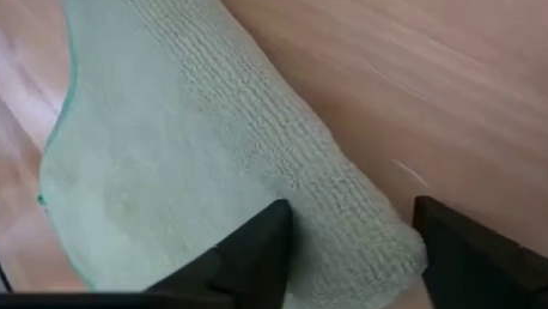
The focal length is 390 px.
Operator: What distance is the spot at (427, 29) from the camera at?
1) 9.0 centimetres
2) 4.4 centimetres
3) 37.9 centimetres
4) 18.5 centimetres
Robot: 1) 9.0 centimetres
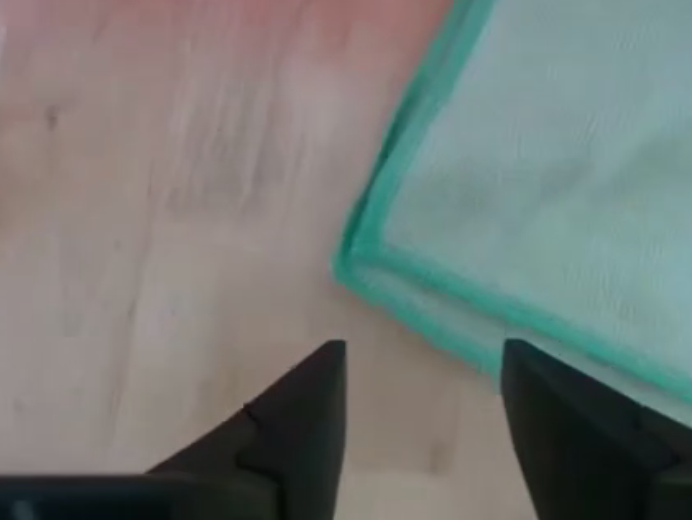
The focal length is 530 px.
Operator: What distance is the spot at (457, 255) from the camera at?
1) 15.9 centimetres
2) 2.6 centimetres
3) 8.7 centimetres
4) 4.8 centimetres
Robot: 1) 15.9 centimetres
